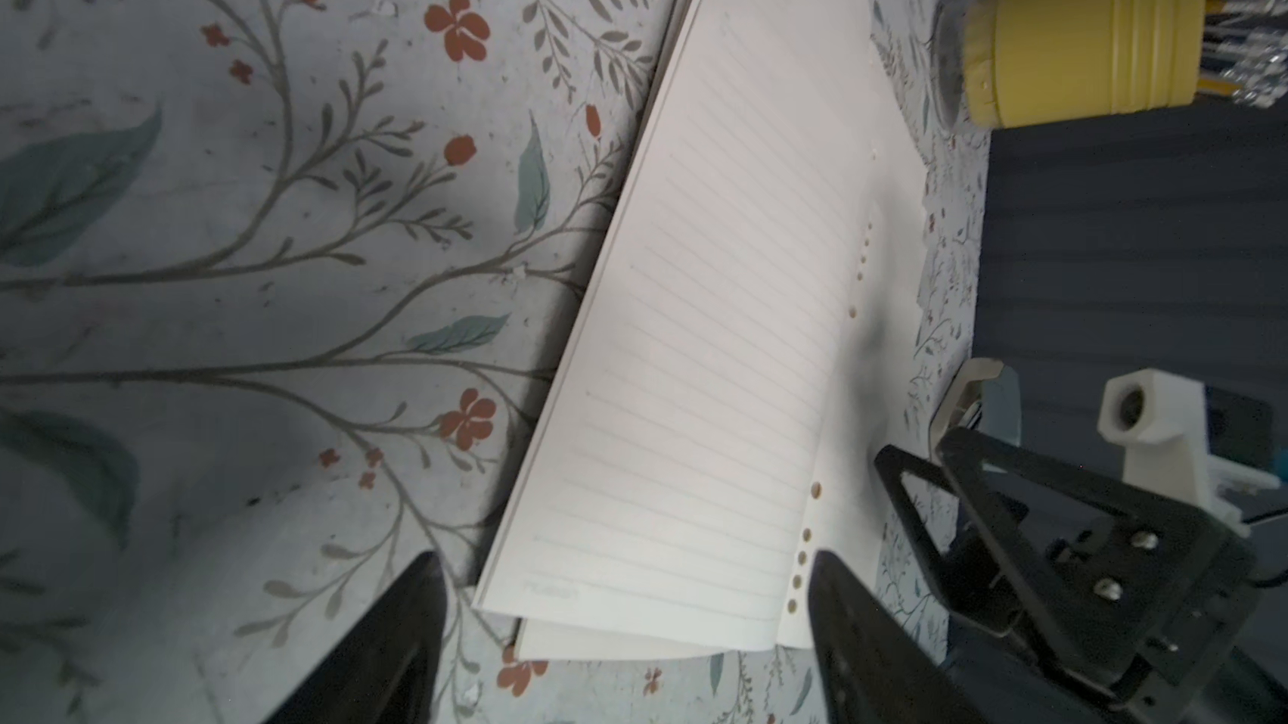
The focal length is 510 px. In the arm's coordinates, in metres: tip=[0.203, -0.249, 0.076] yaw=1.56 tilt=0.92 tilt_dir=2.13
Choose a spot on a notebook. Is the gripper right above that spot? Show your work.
Notebook: pixel (718, 341)
Where the gripper would land: (458, 488)
Error right in the picture ≈ 0.096 m
Error up in the picture ≈ 0.029 m
Picture right, in the arm's axes = (cos(yaw), sin(yaw)) = (cos(1.56), sin(1.56)) = (0.011, 1.000)
Picture up, in the arm's axes = (-sin(yaw), cos(yaw)) = (-1.000, 0.011)
Move = error right · picture right + error up · picture up = 0.096 · (0.011, 1.000) + 0.029 · (-1.000, 0.011) = (-0.028, 0.096) m
Goal = tip + move = (0.203, -0.249) + (-0.028, 0.096) = (0.175, -0.153) m
Length of the move = √((-0.028)² + 0.096²) = 0.100 m
Lined up (within 0.02 m)? 0.100 ≥ 0.02, so no
